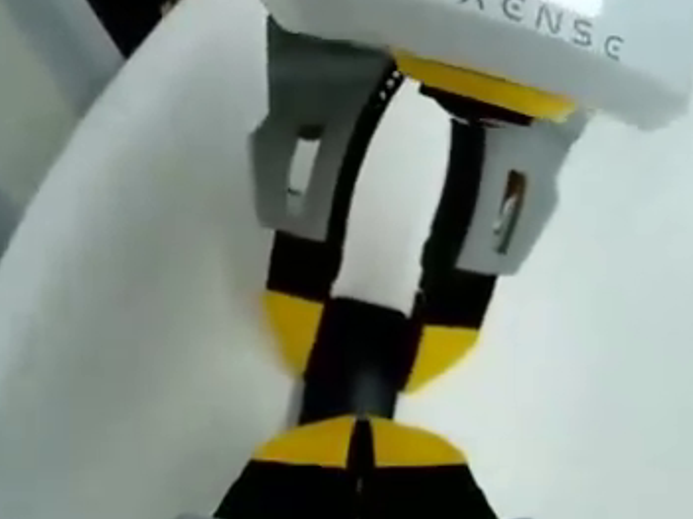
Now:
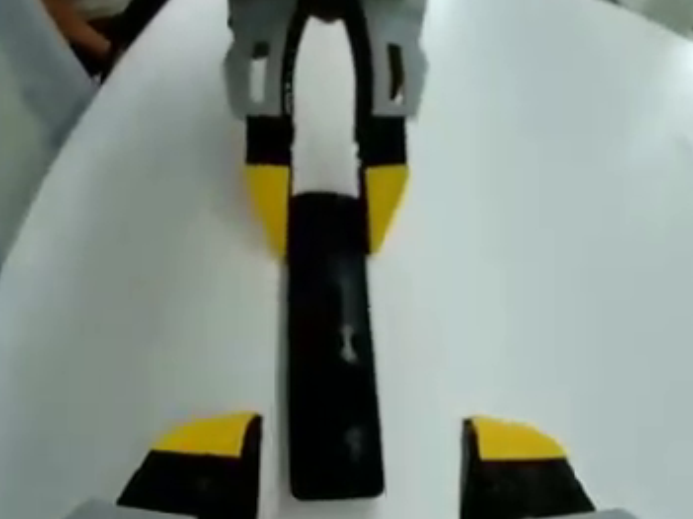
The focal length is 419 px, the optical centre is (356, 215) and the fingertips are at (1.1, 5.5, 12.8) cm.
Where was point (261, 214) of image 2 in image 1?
[278, 328]
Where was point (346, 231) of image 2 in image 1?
[383, 349]
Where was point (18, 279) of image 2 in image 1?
[15, 285]
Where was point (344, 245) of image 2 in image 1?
[377, 361]
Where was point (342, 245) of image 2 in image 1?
[374, 360]
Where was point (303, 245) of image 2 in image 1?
[327, 359]
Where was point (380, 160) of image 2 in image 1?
[447, 320]
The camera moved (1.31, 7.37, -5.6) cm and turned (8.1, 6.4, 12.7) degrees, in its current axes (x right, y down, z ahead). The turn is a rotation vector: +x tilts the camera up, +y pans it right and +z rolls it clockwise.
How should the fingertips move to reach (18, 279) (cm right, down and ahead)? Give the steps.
In image 1: (15, 285)
Lens distortion: too large to triangulate
Estimated depth ≈ 17.7 cm
Right of the camera ≈ -18.9 cm
Down from the camera ≈ 3.6 cm
From the fingertips = (right, down, depth) - fingertips = (-18.9, 3.6, 17.7) - (1.1, 5.5, 12.8) = (-20.0, -1.9, 4.9) cm
Between the fingers? no
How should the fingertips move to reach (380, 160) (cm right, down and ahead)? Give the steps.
In image 1: (447, 320)
Lens distortion: small
With the camera's turn undone = (447, 320) rotated by (-8.1, -6.4, -12.7) degrees = (430, 364)
Disparity in y = 364 - 160 = 204 px
Pixels from centre = 364 - 215 = 149 px
Depth = (focal length * move down - pixels from centre * move ahead) / disparity = (419 * 7.37 - 149 * (-5.6)) / 204 = (3088.03 - (-834.4)) / 204 = 3922.43 / 204 = 19.2 cm
Right of the camera = (x - centre x) * depth / focal length = (380 - 356) * 19.2 / 419 = 1.1 cm
Down from the camera = (y - centre y) * depth / focal length = (160 - 215) * 19.2 / 419 = -2.5 cm
From the fingertips = (right, down, depth) - fingertips = (1.1, -2.5, 19.2) - (1.1, 5.5, 12.8) = (0.0, -8.0, 6.4) cm
Between the fingers? no
